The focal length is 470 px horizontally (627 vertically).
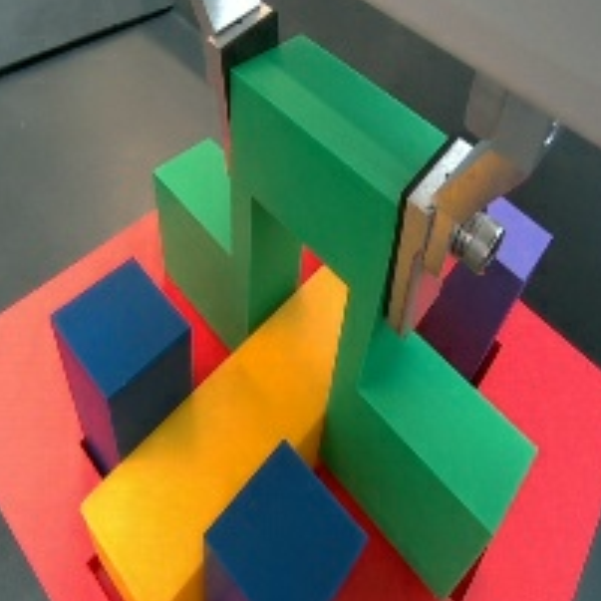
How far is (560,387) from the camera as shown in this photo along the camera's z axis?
0.742 ft

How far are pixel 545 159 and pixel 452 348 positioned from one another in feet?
0.462

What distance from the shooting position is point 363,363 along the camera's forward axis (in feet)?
0.443

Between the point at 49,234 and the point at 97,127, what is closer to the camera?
the point at 49,234

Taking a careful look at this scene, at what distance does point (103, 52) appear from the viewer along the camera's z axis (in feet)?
1.336

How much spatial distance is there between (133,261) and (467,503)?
0.116 meters

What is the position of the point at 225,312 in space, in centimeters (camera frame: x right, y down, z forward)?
(-3.0, 0.4, 18.9)

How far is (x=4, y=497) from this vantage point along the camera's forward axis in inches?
6.33

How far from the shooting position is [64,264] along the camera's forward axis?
285 mm

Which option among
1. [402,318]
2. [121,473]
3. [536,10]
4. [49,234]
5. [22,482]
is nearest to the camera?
[536,10]

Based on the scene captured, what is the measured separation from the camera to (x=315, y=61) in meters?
0.135

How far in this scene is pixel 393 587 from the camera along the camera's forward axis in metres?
0.165

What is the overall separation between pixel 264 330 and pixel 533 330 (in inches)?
5.92

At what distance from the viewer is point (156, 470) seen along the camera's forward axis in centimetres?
14.4

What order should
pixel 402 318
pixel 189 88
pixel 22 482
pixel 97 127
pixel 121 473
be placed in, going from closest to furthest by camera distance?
pixel 402 318 → pixel 121 473 → pixel 22 482 → pixel 97 127 → pixel 189 88

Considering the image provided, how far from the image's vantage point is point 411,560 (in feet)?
0.516

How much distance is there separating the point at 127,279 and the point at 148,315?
0.013 meters

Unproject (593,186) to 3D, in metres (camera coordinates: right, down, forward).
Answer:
(0.175, -0.051, 0.279)

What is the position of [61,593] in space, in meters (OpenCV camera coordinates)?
(-0.078, 0.072, 0.148)

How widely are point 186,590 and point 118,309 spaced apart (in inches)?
2.58

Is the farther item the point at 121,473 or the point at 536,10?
the point at 121,473

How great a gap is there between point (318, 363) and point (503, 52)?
0.384ft

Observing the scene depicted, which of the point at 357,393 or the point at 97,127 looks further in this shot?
the point at 97,127
